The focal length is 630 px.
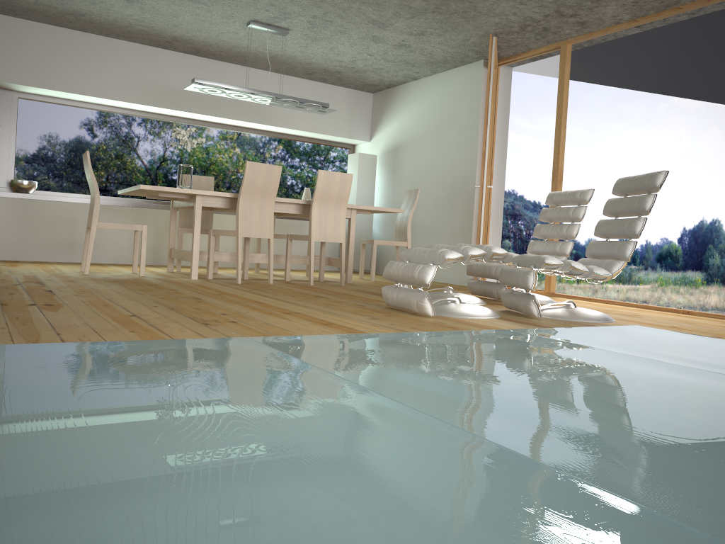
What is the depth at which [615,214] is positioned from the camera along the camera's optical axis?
14.0 ft

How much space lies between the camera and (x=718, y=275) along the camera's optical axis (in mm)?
4701

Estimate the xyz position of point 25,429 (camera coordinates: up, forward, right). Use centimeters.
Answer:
(-35, 123, -66)

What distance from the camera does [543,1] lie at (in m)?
5.10

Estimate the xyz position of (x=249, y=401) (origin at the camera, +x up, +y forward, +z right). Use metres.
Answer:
(-0.36, 1.53, -0.28)

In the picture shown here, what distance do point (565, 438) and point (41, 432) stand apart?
1090mm

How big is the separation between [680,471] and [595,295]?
463 cm

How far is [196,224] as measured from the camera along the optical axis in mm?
5328

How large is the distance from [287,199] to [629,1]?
10.6ft

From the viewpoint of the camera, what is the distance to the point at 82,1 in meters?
5.76

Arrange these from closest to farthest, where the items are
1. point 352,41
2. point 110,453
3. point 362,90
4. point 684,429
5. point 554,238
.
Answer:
point 110,453, point 684,429, point 554,238, point 352,41, point 362,90

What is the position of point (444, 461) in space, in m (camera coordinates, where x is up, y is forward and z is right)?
(-0.40, 1.19, 0.16)

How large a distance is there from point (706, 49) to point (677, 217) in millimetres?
1306

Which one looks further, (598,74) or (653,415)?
(598,74)

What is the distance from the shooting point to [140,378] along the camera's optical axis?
1.70m

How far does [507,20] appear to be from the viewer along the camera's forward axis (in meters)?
5.57

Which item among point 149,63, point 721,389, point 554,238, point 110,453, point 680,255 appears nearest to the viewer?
point 110,453

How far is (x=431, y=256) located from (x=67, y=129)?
516 centimetres

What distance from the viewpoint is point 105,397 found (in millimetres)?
1492

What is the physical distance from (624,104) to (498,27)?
1332mm

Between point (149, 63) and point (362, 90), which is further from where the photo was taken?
point (362, 90)

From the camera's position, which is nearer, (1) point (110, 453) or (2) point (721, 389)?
(1) point (110, 453)

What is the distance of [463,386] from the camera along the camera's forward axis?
1.85 meters
